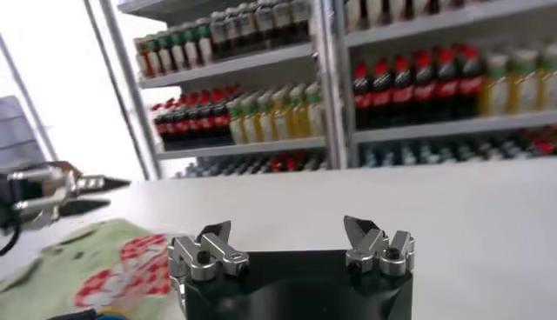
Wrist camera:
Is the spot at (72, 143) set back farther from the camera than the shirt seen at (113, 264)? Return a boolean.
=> True
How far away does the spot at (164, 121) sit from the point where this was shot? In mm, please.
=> 1383 mm.
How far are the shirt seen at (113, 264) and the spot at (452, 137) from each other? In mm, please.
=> 1271 mm.
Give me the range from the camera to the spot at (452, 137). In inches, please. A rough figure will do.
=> 47 in.
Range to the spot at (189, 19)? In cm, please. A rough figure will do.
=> 151 cm.
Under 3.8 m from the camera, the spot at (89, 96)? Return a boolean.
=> True
